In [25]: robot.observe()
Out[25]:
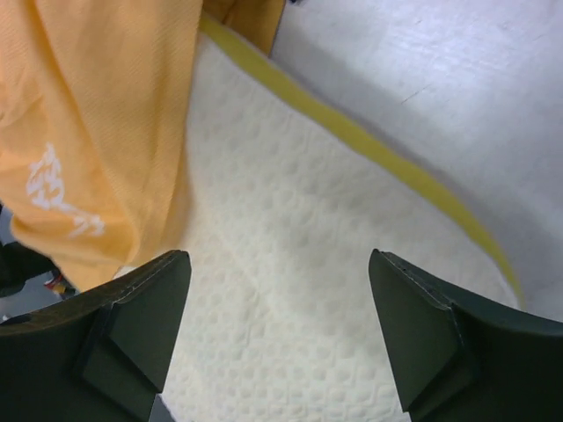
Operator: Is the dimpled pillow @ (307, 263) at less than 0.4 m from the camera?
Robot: yes
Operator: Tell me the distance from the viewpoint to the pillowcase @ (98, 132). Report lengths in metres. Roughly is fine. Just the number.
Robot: 0.23
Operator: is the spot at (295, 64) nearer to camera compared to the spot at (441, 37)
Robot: no
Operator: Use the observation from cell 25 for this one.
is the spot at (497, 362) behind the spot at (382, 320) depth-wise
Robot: no
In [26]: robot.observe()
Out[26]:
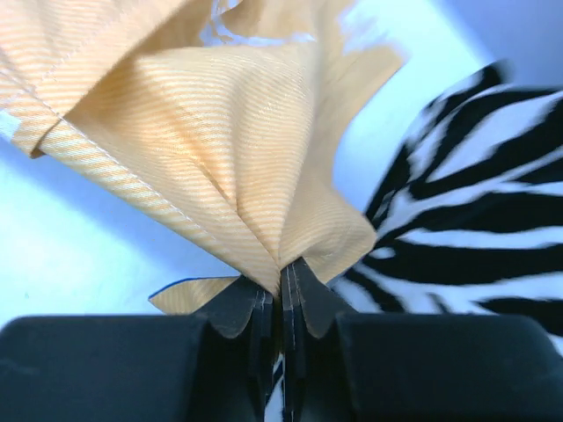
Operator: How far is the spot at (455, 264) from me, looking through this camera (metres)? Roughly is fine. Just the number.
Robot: 0.31
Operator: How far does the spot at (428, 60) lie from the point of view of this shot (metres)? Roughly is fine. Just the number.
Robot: 0.49
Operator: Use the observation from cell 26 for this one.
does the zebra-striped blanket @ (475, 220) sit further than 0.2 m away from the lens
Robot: yes
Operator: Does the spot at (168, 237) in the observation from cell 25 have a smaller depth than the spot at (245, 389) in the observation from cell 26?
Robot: no
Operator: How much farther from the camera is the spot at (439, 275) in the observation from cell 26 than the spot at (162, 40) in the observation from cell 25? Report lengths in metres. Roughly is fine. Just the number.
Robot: 0.10
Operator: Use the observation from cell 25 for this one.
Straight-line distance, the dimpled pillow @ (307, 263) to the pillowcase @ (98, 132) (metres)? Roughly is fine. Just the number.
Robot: 0.17
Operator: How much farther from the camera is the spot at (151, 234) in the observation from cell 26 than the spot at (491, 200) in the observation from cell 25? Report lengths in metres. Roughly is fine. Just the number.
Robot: 0.14
